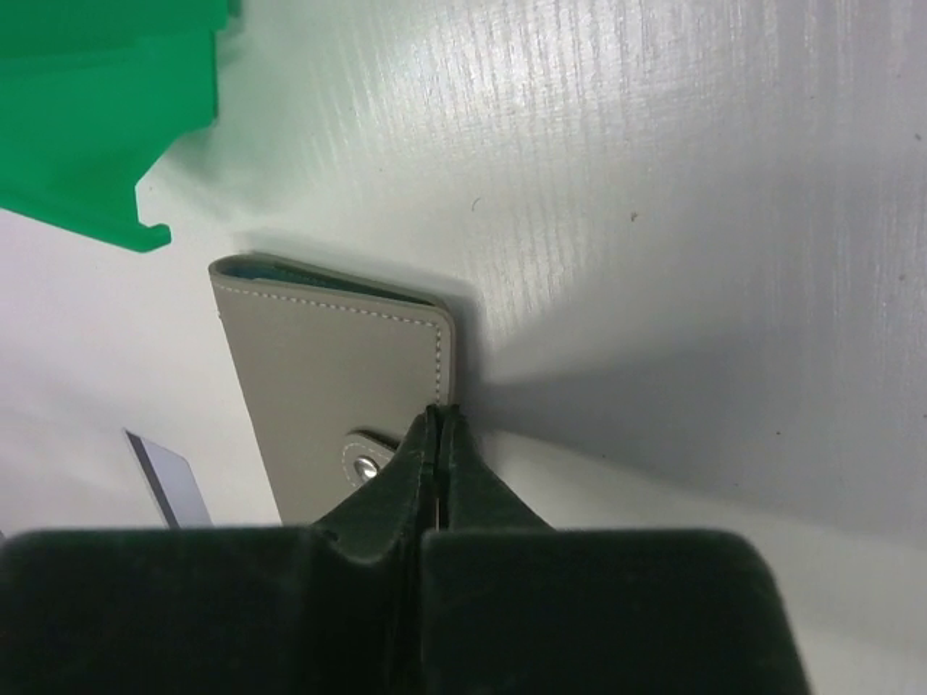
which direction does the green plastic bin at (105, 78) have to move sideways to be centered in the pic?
right

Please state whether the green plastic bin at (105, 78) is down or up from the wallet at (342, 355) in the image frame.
up

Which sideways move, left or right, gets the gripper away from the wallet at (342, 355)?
right

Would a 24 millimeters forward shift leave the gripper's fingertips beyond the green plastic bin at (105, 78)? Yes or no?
no

